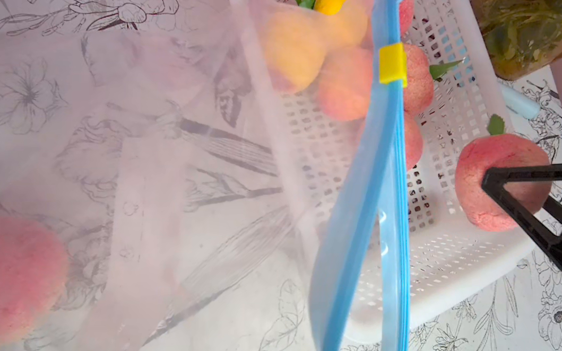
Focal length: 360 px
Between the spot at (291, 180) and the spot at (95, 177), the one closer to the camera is the spot at (291, 180).
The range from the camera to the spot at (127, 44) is 35 centimeters.
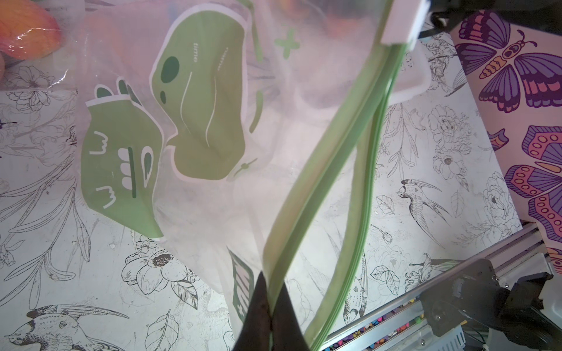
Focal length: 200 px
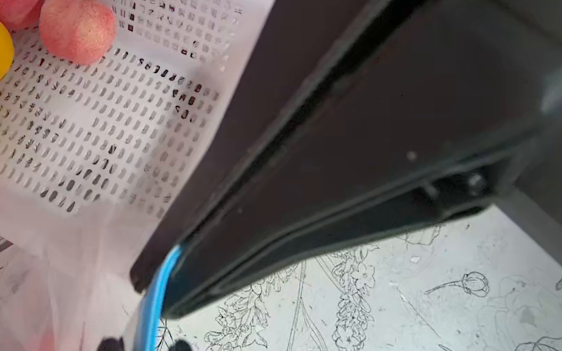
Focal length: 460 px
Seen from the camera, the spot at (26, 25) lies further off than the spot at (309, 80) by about 34 centimeters.
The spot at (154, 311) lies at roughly 9 centimeters from the camera.
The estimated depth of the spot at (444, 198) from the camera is 11 centimeters.
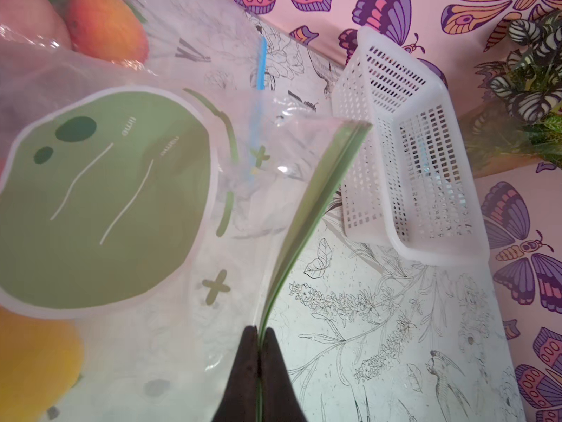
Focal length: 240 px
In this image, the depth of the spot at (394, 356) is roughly 40 centimeters.
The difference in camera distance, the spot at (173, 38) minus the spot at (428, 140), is -21 centimeters.
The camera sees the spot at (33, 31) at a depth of 18 centimeters.
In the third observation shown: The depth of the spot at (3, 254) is 38 centimeters.
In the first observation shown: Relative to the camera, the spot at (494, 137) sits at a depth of 28 centimeters.
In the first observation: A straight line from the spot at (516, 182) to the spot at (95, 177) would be 33 centimeters long.
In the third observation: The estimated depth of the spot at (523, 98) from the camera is 7 centimeters.
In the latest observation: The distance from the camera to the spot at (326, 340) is 34 centimeters.
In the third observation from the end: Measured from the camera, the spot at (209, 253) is 29 centimeters away.
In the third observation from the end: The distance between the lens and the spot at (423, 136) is 45 centimeters.
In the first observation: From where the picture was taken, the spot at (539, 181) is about 22 centimeters away.
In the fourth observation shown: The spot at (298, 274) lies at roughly 34 centimeters from the camera.
